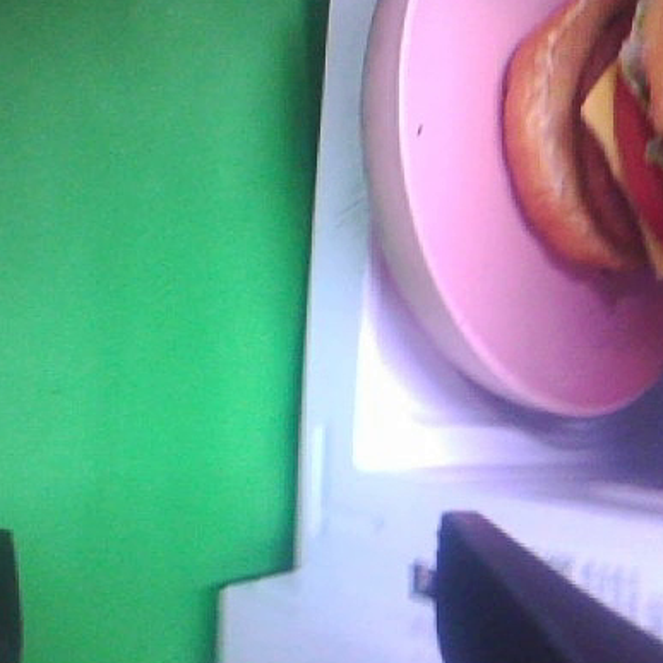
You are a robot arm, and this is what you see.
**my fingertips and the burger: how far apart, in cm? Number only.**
25.2

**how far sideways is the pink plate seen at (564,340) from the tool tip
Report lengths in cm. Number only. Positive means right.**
13.4

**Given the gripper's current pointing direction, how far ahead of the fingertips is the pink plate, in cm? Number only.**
20.1

